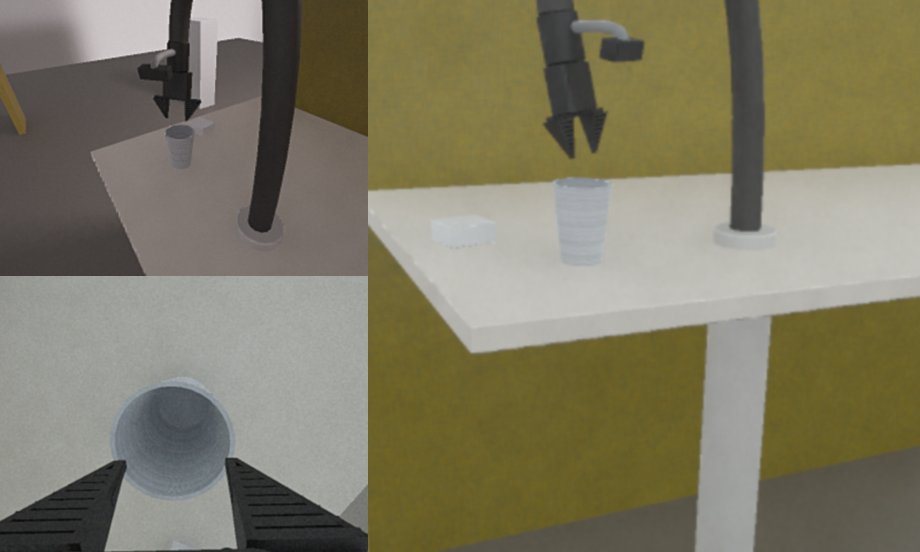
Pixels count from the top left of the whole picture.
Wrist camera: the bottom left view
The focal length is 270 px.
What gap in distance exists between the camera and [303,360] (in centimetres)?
23.9

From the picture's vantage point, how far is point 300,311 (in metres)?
0.228

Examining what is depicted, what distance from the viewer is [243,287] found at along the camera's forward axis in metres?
0.225

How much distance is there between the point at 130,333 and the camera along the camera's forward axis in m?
0.243

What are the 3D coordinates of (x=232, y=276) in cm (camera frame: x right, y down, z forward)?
(4.3, -12.1, 22.4)

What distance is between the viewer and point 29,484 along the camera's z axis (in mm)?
291

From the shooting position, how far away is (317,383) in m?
0.244

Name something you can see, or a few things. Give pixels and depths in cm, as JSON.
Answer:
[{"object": "cup", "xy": [173, 439], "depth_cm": 23.7}]

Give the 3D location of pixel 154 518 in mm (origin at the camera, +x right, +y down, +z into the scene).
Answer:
(-29, 106, 293)

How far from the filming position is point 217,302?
231 mm

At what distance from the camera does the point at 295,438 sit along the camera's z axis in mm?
260
